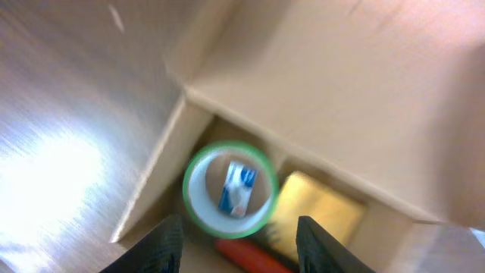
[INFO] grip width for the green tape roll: 9.0 cm
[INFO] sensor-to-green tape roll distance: 23.5 cm
